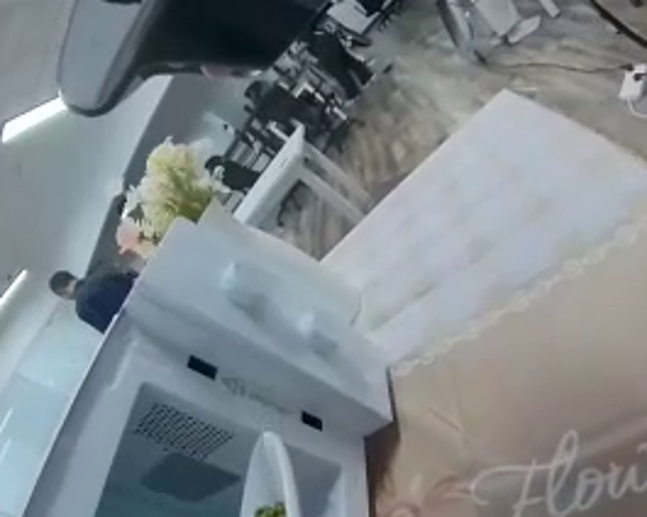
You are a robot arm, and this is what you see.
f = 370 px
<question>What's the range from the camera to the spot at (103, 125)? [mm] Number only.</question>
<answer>4191</answer>
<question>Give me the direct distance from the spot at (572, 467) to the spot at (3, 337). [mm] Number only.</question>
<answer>6010</answer>
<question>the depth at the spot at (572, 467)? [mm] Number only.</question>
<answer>182</answer>
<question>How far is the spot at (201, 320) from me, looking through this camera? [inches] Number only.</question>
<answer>9.3</answer>
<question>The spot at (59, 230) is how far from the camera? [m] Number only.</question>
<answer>4.490</answer>
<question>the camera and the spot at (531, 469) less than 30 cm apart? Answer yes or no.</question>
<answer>Yes.</answer>
